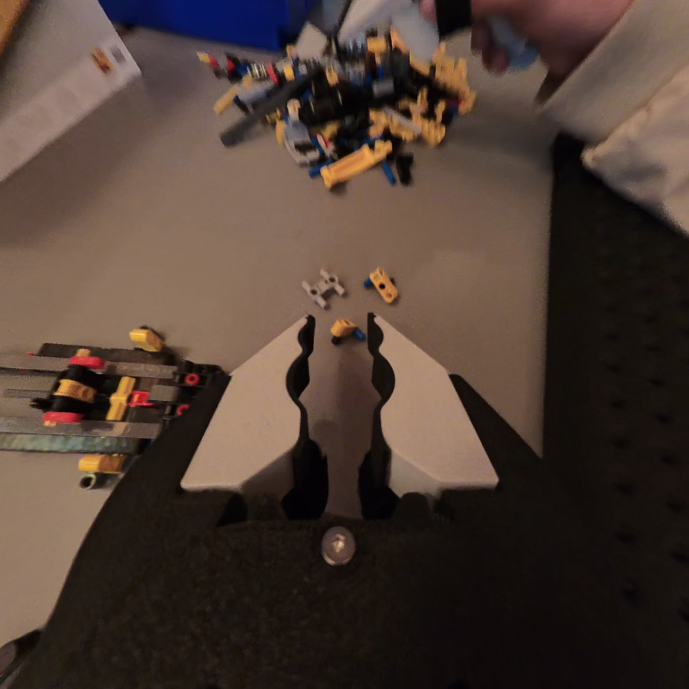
Prompt: From this vantage point, how far off is the point at column 148, row 261? (in millimeters) Write numbers in words.
Response: Two hundred eight millimetres.

Prompt: How far does the point at column 194, row 0 sit from the point at column 106, row 276? (in millimeters) Write numbers in words.
Response: Three hundred forty-eight millimetres.

Prompt: i need the depth for the point at column 518, row 657
(in millimeters) Write numbers in words.
Response: Thirty-nine millimetres.

Prompt: From where the camera is, is the point at column 106, row 276 the more distant one compared to the point at column 587, row 145?
Response: No.

Prompt: From this vantage point, how far off is the point at column 571, row 72? (in millimeters) Write numbers in words.
Response: Two hundred twenty-seven millimetres.

Prompt: i need the depth for the point at column 194, row 0
(in millimeters) Write numbers in words.
Response: Three hundred sixteen millimetres.

Prompt: Length of the straight line joining the point at column 587, row 145 and the point at column 675, row 231? (in millimeters) Write numbers in words.
Response: One hundred millimetres.

Prompt: Determine the distance from the point at column 518, row 657 to the point at column 571, row 72. (in millimeters) Write numbers in words.
Response: Three hundred fifty-three millimetres.

